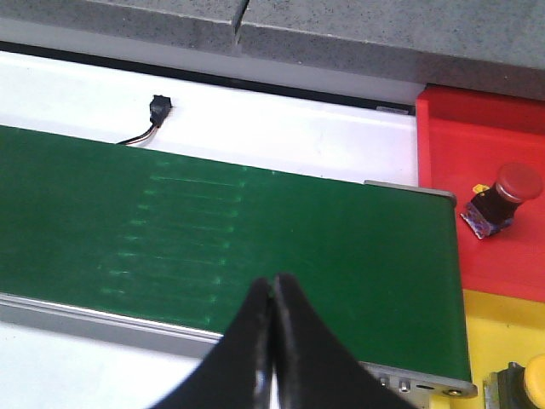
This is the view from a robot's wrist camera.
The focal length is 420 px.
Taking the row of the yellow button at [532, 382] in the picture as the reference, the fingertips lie above it.
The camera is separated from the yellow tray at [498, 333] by 36.2 cm.
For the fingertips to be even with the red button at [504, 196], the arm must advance 24.6 cm.
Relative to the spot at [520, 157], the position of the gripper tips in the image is lower.
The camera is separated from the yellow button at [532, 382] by 27.0 cm.
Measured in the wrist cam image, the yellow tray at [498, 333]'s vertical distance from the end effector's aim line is 16.7 cm down.
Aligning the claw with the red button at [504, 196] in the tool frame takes 19.8 cm right and 5.9 cm down.
